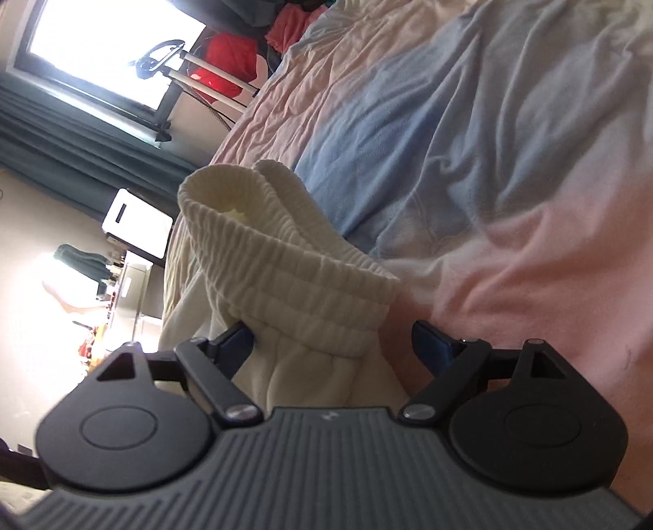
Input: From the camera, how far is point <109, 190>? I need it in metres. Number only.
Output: 1.652
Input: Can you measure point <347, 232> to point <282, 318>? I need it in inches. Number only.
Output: 5.1
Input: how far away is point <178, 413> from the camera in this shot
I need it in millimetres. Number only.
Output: 52
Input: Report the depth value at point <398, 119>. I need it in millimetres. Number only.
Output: 240
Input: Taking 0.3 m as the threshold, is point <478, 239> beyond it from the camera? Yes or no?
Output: no
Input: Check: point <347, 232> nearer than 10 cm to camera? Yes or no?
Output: no
